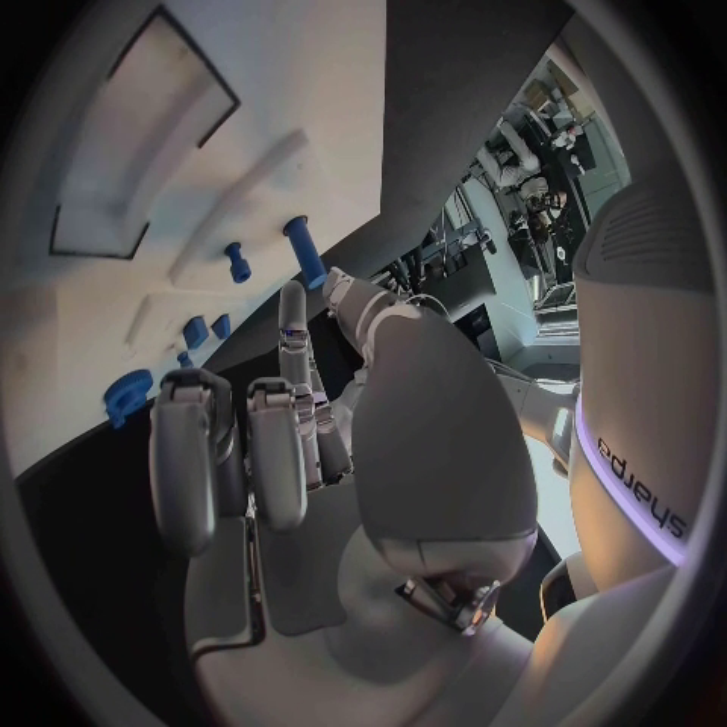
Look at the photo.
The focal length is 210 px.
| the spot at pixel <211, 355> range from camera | 29.0 cm. |
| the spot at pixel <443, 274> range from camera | 136.1 cm. |
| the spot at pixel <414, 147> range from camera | 14.1 cm. |
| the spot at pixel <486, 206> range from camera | 232.4 cm. |
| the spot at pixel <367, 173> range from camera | 14.1 cm. |
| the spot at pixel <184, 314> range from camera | 13.1 cm. |
